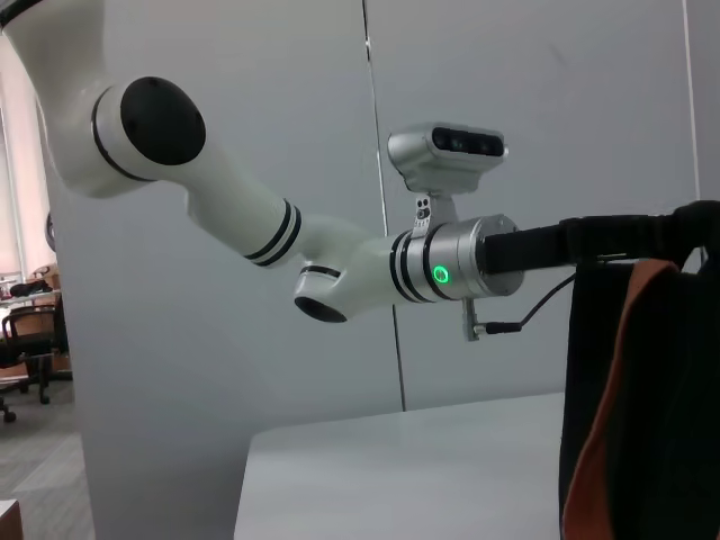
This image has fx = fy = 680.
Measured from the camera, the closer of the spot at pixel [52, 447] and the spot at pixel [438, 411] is the spot at pixel [438, 411].
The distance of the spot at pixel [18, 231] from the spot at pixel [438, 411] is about 443.3 cm.
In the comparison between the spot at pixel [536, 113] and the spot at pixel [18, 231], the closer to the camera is the spot at pixel [536, 113].
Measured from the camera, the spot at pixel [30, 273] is 457.7 cm away.
